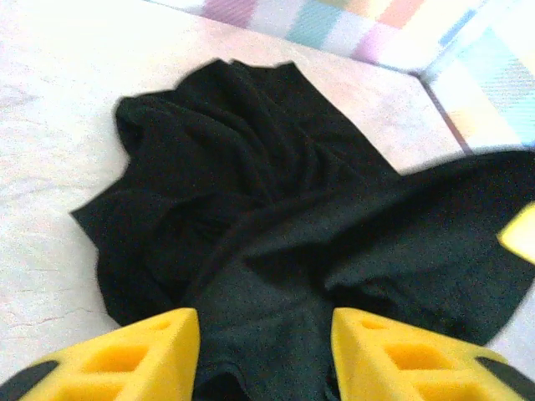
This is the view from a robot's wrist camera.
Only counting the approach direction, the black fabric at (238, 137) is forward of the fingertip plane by 30.2 centimetres.
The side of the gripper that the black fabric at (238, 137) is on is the left.
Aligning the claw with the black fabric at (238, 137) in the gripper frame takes 2.8 centimetres left and 2.7 centimetres down.
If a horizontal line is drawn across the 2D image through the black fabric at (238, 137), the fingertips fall below it.
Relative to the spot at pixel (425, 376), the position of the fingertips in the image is higher.
